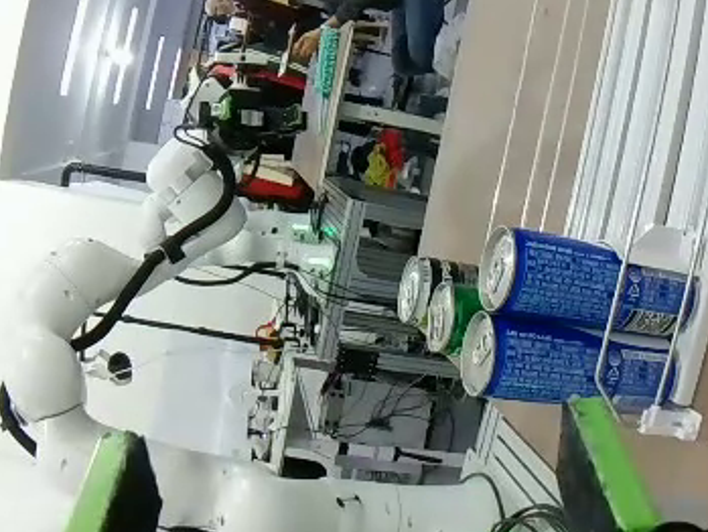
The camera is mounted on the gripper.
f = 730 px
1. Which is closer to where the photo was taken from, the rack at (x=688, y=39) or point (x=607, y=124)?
rack at (x=688, y=39)
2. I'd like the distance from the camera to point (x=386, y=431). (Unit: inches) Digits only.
132.7
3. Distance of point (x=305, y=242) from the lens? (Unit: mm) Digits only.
2883
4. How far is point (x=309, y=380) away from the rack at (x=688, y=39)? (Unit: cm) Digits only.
265.7
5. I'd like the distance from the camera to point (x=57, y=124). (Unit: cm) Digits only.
458.5
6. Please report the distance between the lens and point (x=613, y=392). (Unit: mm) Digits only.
429
